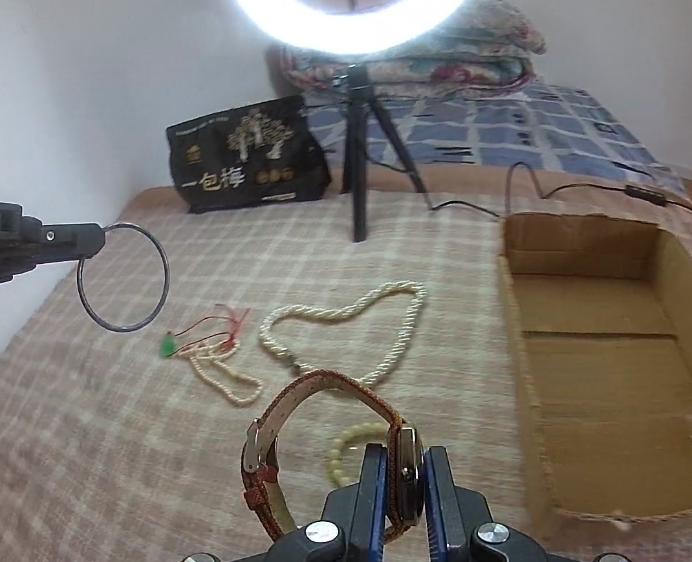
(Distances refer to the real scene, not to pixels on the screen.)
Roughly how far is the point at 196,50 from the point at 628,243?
0.95 m

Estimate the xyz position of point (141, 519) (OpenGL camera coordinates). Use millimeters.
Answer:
(-154, -159, -220)

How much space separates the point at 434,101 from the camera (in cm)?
102.2

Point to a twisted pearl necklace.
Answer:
(344, 312)

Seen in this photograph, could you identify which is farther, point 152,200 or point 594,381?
point 152,200

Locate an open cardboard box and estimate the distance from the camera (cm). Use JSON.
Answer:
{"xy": [641, 367], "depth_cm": 23.8}

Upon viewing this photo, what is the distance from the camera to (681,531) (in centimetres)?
13.8

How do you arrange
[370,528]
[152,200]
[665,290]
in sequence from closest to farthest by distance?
[370,528]
[665,290]
[152,200]

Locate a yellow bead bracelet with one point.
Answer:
[347,451]

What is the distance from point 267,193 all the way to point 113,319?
26.8 centimetres

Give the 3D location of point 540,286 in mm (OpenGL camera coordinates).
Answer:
(172, -1, -325)

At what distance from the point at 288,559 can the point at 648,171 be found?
2.686 feet

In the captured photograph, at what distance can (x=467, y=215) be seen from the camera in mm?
454

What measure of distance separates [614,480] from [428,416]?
13.2 cm

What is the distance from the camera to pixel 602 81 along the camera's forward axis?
1221 mm

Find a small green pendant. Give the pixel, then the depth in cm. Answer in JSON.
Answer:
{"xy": [169, 346], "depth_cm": 35.9}

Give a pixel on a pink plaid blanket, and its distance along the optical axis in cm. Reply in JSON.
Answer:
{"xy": [72, 419], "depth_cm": 30.5}

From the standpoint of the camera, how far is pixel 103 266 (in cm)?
53.6

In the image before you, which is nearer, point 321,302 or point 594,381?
point 594,381

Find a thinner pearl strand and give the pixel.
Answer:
(221, 374)

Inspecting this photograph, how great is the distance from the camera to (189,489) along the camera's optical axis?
235mm

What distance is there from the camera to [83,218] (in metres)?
0.59

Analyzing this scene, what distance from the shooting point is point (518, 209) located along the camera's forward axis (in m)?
0.45
